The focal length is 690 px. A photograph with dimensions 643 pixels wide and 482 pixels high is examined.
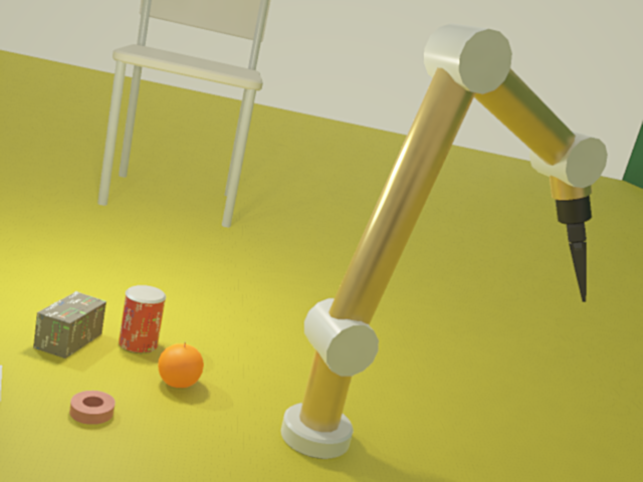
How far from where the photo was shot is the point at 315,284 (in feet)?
6.03

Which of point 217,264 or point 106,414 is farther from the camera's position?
point 217,264

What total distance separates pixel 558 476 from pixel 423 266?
1.07m

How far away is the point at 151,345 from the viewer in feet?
4.22

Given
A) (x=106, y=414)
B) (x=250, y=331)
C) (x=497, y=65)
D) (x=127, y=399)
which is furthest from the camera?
(x=250, y=331)

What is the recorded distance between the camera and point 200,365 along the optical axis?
118.9cm

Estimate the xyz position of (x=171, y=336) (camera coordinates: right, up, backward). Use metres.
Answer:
(-0.300, -0.192, -1.375)

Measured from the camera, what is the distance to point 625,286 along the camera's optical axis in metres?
2.53

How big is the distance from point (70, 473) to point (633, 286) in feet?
7.28

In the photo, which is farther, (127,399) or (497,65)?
(127,399)

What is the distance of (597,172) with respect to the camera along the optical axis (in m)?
1.18

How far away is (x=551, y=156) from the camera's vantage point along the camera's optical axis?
1.15 m

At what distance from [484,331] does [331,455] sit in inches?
31.79

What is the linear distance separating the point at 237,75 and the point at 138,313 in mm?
1002

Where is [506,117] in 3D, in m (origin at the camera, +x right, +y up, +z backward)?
(0.288, 0.191, -1.068)

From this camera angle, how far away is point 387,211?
1019 mm

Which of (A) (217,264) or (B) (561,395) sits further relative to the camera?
(A) (217,264)

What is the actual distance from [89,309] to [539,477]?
84.7cm

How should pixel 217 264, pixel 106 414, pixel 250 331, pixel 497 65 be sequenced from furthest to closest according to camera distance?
pixel 217 264 → pixel 250 331 → pixel 106 414 → pixel 497 65

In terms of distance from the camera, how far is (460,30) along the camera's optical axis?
0.97 meters

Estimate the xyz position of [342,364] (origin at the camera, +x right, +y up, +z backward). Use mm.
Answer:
(31, -188, -1050)

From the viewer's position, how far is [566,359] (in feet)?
5.65

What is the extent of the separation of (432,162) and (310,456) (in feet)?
1.63
